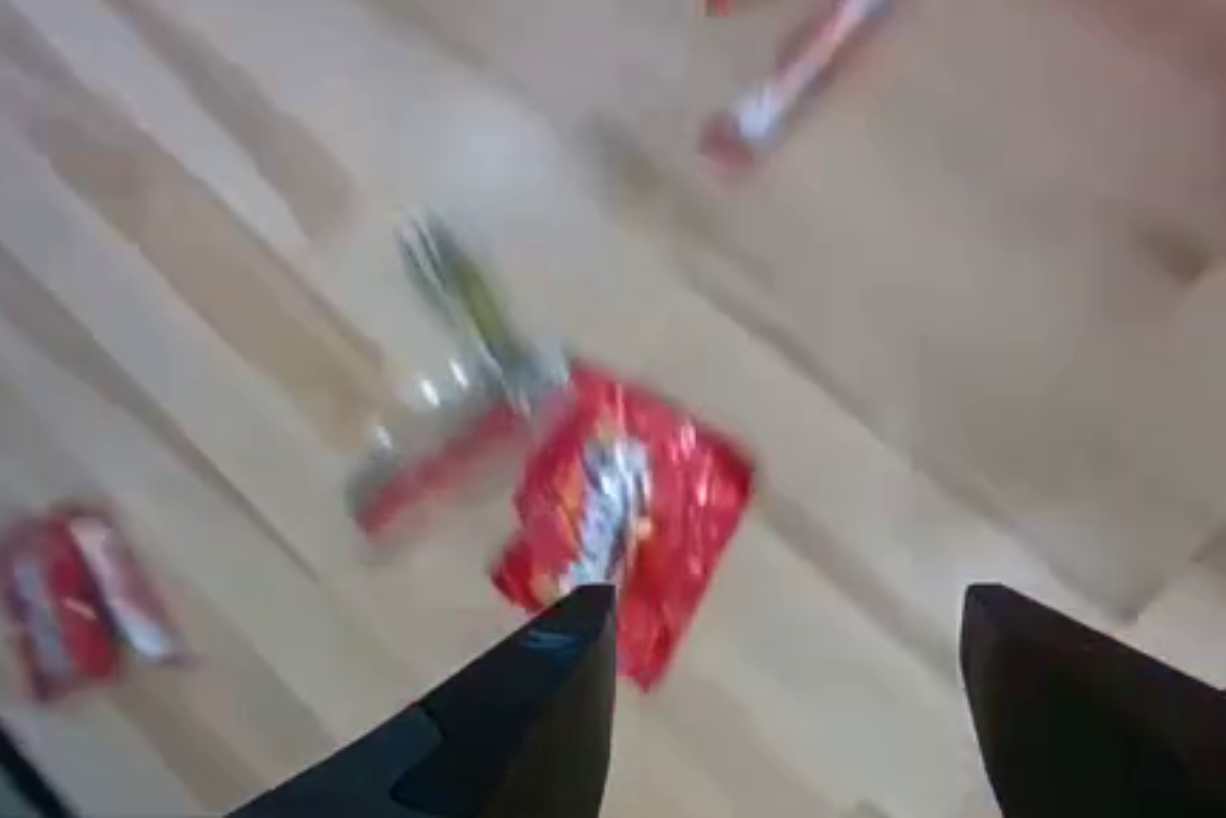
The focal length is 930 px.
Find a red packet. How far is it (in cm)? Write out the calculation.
Pixel: (637, 481)
Endpoints: (524, 478), (711, 572)
Size in the image = √((711 - 524)² + (572 - 478)²) = 209 px
Real size ≈ 7.0 cm
Depth = focal length · real size / size in the image = 930 · 7.0 / 209 = 31.1 cm
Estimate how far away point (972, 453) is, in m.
0.256
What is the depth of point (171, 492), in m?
0.379
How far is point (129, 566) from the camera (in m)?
0.389
